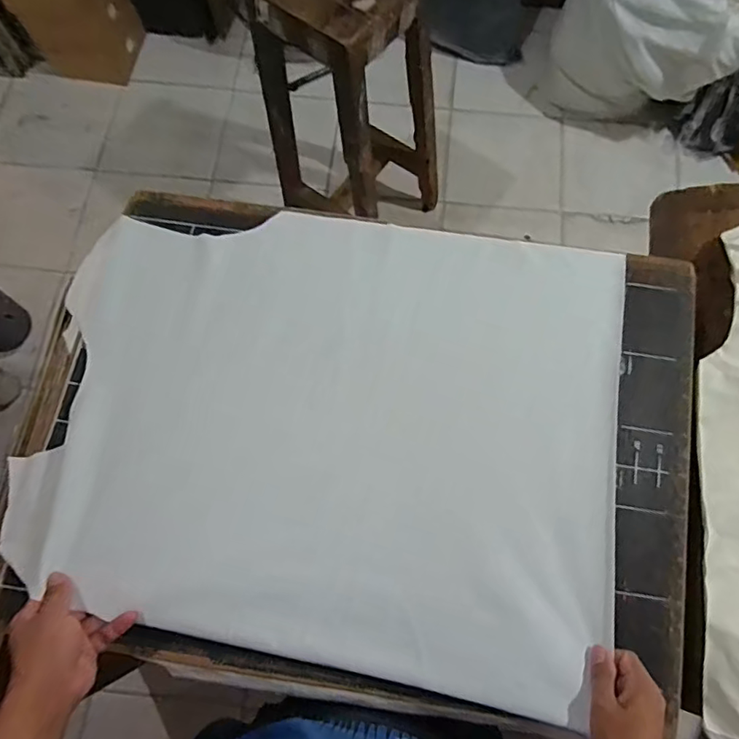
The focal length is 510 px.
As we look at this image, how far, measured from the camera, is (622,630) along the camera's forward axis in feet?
1.749

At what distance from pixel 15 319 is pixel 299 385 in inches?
53.13

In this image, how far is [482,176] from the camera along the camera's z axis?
6.250 ft

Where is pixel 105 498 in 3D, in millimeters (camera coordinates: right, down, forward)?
(-301, 154, 604)

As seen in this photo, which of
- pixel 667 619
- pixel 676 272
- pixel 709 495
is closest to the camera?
pixel 667 619

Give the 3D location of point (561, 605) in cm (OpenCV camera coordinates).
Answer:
(21.1, 26.0, 51.6)

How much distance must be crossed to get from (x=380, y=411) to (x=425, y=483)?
112 millimetres

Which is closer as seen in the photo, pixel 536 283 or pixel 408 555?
pixel 408 555

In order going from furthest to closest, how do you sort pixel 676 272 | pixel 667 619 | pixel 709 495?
pixel 676 272, pixel 709 495, pixel 667 619

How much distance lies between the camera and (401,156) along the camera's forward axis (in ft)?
5.692

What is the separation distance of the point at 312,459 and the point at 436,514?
0.170 metres

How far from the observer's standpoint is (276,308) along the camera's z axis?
2.330ft

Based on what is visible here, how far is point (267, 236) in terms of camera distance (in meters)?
0.743

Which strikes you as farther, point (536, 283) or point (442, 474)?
point (536, 283)

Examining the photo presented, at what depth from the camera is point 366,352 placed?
0.691 meters

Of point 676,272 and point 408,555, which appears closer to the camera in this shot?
point 408,555

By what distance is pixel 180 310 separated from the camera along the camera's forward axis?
70.4cm

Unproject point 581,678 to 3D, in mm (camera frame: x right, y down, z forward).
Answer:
(220, 321, 474)

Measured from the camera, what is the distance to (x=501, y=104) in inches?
80.35

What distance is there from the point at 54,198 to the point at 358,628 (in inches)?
74.87

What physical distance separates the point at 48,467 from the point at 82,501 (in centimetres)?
8.3

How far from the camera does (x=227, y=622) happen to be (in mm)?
549

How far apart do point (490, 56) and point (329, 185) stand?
2.727 ft
